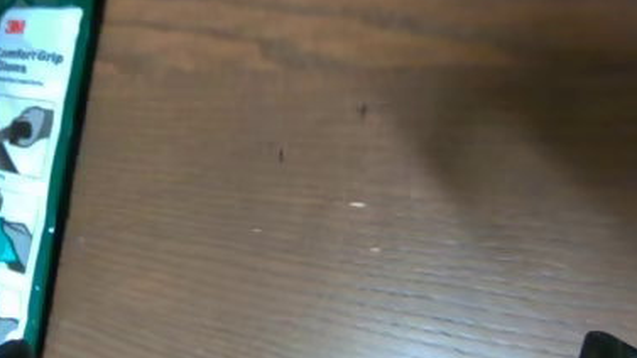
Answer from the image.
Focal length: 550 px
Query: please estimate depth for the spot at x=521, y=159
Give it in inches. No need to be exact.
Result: Depth: 7 in.
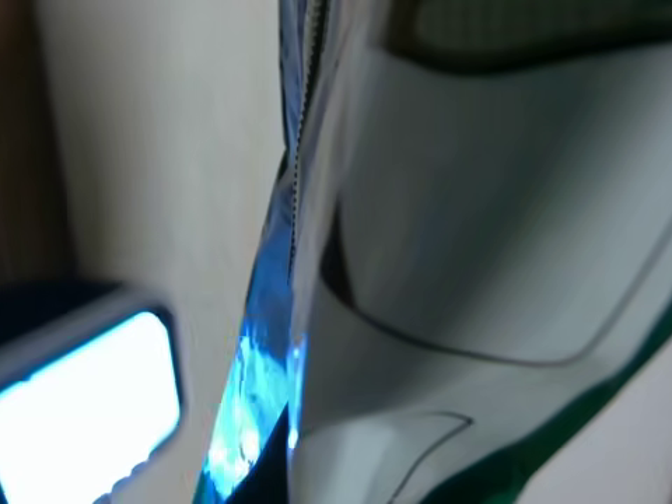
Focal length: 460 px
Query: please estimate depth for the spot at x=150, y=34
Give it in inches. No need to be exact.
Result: Depth: 9 in.
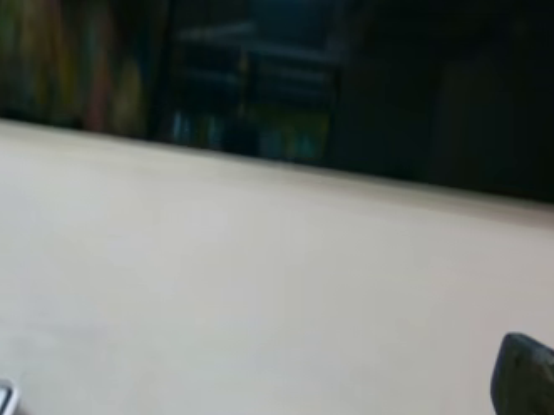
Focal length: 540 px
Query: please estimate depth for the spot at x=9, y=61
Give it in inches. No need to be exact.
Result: Depth: 25 in.
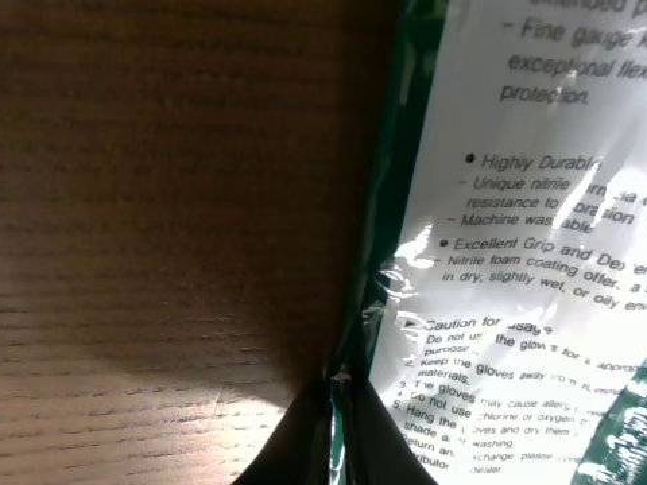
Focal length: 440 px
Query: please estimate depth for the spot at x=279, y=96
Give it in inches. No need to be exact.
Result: Depth: 3 in.
